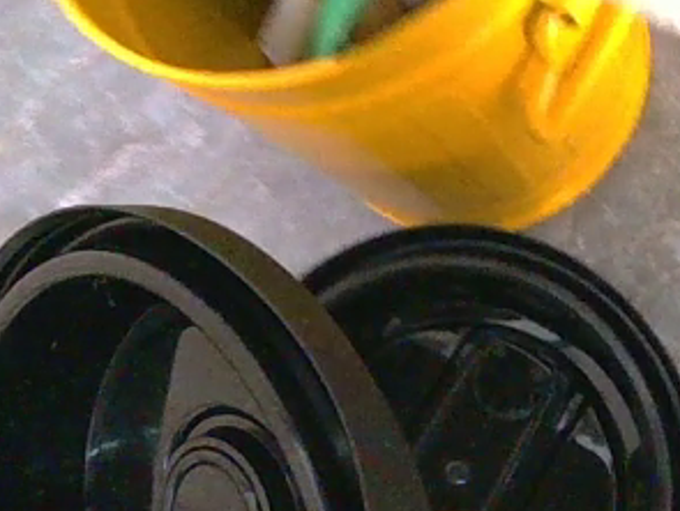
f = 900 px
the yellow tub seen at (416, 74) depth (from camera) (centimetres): 13.4
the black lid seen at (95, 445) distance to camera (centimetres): 15.0
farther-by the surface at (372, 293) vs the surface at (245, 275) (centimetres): 6.7
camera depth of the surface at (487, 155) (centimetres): 17.0
